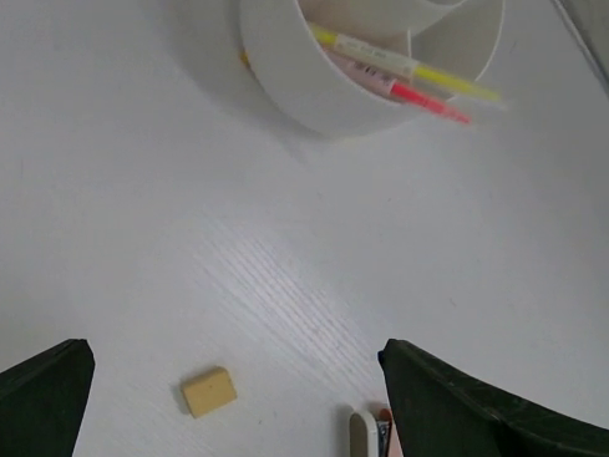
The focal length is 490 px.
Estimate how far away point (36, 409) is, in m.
0.11
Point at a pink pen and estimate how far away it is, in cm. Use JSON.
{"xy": [370, 77], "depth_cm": 27.1}
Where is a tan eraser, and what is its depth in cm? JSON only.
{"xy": [209, 391], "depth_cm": 32.3}
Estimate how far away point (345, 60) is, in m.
0.28
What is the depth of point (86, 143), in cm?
29.9
